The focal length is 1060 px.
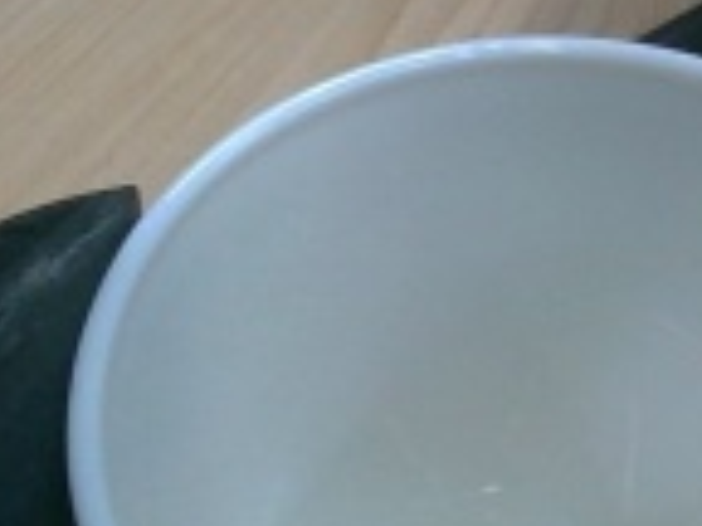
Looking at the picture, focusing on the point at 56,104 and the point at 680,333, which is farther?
the point at 56,104

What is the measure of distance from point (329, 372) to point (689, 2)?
0.209m

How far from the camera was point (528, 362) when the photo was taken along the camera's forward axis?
0.113 metres

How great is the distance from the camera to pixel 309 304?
10.0cm

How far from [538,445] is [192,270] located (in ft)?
0.168

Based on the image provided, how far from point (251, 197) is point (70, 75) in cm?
18.9

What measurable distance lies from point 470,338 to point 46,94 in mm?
180

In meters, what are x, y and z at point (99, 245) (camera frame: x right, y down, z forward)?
(-0.019, -0.001, 0.087)

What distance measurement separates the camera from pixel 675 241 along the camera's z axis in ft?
0.318

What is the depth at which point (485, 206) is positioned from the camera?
100 millimetres

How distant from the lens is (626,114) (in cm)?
9.1

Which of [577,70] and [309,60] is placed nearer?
[577,70]

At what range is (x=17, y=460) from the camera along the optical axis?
0.078 m

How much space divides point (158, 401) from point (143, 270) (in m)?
0.011

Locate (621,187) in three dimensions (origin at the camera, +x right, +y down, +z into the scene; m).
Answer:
(0.025, -0.007, 0.096)

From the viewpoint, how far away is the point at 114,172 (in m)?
0.244

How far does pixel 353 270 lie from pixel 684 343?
34 mm

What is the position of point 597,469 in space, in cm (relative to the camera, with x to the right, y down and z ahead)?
(2.9, 2.4, 12.1)

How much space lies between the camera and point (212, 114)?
25.4cm

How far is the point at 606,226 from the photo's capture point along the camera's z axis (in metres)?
0.099
